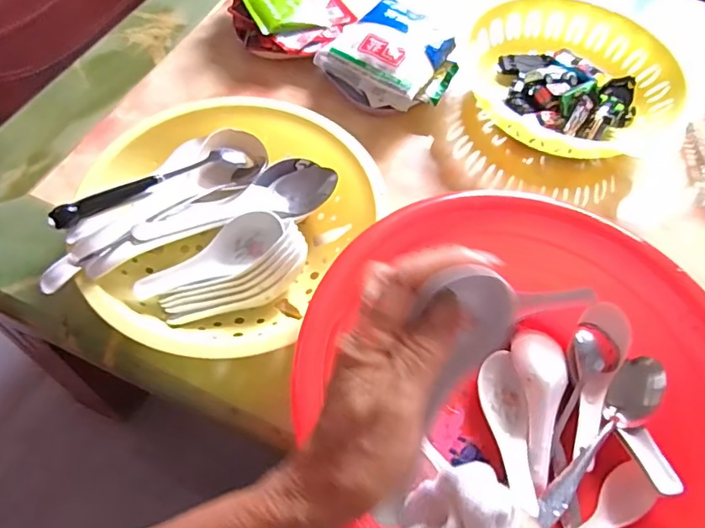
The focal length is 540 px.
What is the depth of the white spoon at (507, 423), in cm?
39.6
